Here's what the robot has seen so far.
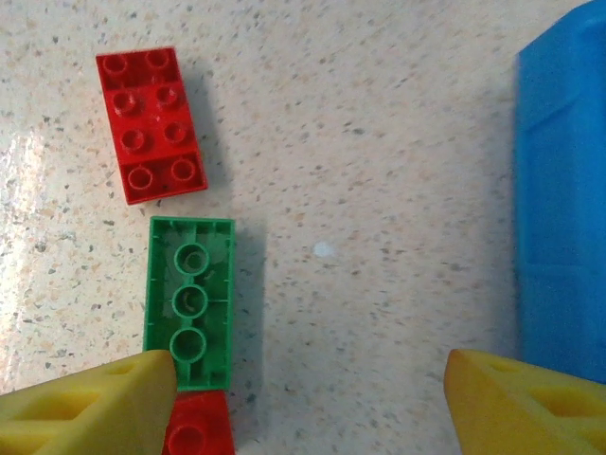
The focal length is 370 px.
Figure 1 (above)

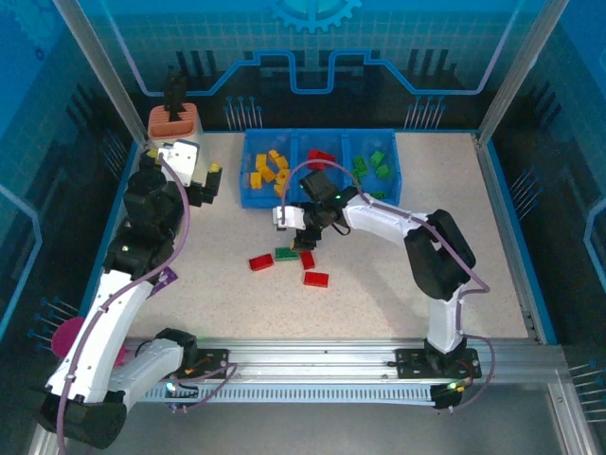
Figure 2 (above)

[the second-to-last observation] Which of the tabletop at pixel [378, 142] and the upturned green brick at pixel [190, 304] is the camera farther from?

tabletop

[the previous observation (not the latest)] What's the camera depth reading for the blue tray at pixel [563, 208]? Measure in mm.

151

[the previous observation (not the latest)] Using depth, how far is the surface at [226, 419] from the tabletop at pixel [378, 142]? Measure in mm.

144

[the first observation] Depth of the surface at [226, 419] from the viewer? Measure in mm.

137

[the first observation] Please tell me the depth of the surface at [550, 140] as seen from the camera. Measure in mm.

161

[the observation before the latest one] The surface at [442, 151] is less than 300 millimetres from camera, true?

yes

